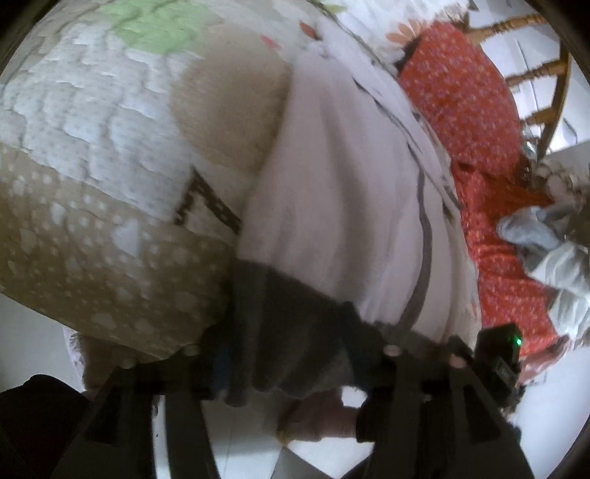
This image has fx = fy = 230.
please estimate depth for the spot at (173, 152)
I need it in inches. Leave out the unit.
3.3

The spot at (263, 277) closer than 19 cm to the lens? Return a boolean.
true

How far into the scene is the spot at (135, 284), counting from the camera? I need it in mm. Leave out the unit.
73

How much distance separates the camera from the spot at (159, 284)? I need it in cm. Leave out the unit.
8.0

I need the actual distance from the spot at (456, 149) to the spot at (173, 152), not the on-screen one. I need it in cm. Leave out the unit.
95.9

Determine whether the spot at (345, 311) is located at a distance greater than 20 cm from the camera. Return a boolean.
false

